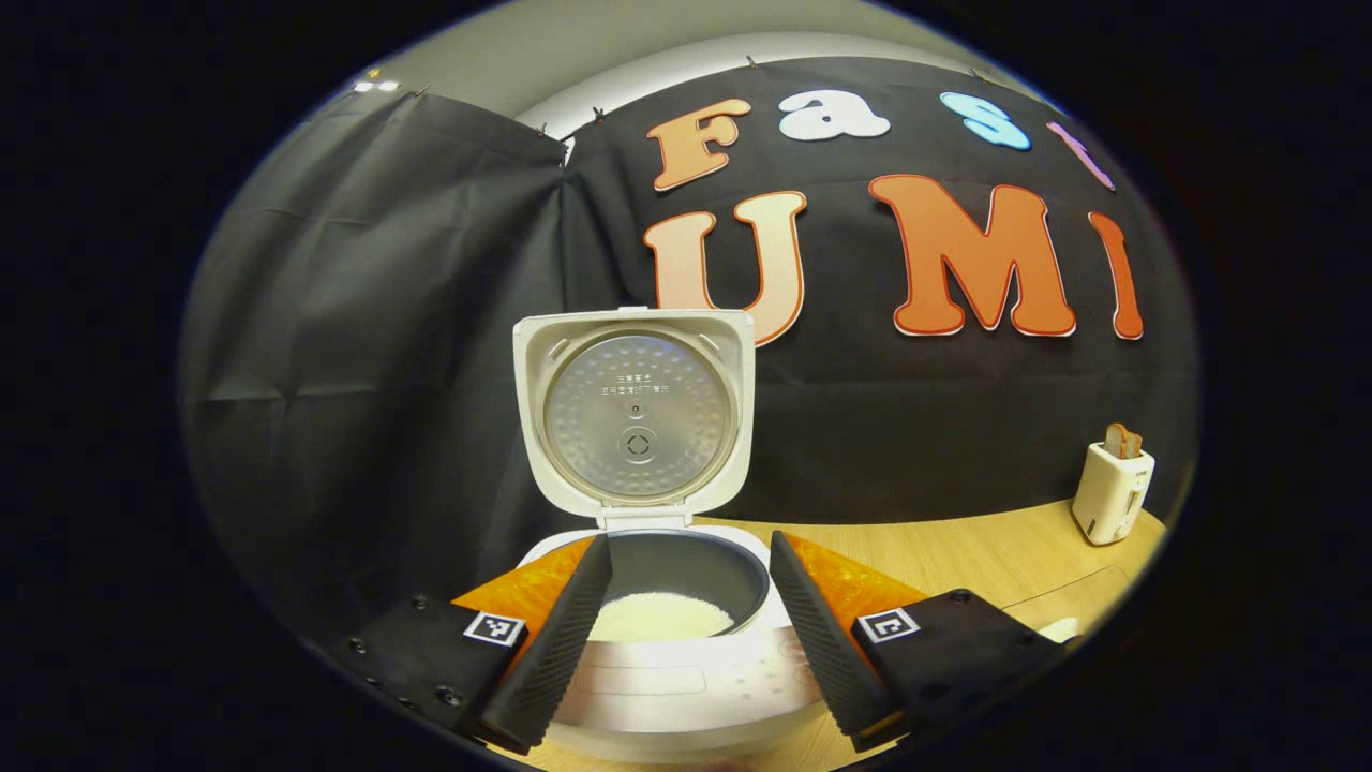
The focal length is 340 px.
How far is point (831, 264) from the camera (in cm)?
47.3
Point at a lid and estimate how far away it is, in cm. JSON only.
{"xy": [630, 373], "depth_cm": 33.7}
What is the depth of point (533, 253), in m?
0.787
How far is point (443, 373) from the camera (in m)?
0.571
